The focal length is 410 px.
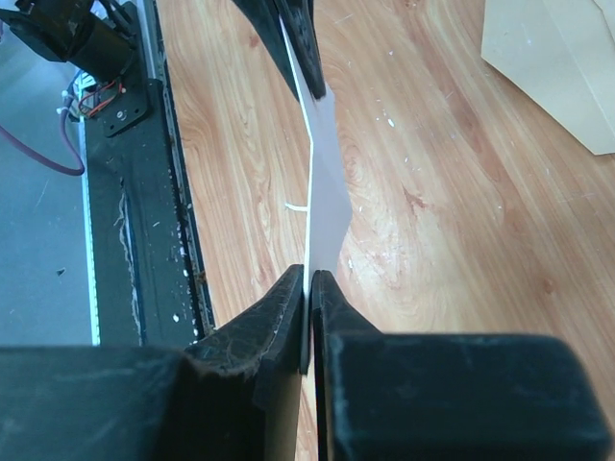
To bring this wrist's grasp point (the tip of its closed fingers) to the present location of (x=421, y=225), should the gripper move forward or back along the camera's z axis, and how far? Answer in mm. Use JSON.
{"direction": "forward", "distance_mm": 165}

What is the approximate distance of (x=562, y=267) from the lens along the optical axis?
264 mm

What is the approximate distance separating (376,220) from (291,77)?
19.9 centimetres

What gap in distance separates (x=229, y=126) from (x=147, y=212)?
128 millimetres

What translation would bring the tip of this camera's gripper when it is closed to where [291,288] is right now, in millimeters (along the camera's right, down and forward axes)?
(-5, 0, -30)

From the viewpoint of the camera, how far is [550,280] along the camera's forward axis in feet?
0.872

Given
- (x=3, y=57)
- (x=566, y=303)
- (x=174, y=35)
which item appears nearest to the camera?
(x=566, y=303)

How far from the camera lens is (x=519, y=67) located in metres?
0.308

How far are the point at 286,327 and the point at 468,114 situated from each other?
28.6cm

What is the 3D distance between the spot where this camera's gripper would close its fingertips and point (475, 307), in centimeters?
18.0

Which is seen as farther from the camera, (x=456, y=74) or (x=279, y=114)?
(x=279, y=114)

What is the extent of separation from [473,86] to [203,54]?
0.310 m

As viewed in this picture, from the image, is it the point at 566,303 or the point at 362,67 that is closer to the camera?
the point at 566,303

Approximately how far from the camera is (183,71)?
487mm

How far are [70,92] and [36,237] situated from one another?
0.670 feet

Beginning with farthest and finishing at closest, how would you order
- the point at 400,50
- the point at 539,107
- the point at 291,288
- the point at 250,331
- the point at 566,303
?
the point at 400,50, the point at 539,107, the point at 566,303, the point at 291,288, the point at 250,331

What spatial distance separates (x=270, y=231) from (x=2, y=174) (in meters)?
0.463

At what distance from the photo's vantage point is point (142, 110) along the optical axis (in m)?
0.486

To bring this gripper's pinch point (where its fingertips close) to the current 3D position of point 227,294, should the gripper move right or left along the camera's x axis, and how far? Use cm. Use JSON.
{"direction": "left", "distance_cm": 7.3}

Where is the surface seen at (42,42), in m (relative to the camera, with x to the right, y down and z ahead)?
(-0.273, -0.194, 0.432)

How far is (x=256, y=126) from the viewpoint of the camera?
414 millimetres

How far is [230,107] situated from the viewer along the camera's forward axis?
43.7 centimetres

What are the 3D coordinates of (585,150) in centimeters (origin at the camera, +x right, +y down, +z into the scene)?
(19.3, -5.6, 27.6)

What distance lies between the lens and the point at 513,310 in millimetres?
271

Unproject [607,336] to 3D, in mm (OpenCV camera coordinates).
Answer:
(185, 65, 244)

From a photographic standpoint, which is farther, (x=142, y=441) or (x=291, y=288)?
(x=291, y=288)

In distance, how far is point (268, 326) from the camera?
0.090m
